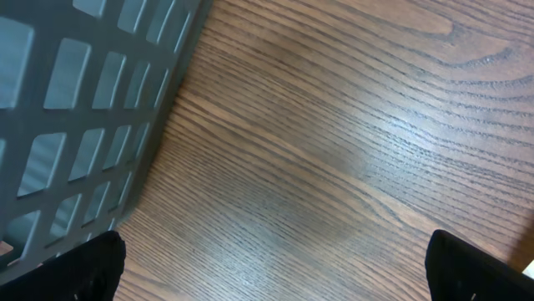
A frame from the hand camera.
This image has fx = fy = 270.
* **axial distance tip to the grey basket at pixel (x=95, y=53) (inches):** 2
* **lateral move to align with the grey basket (inches; use signs: + is left):** 3
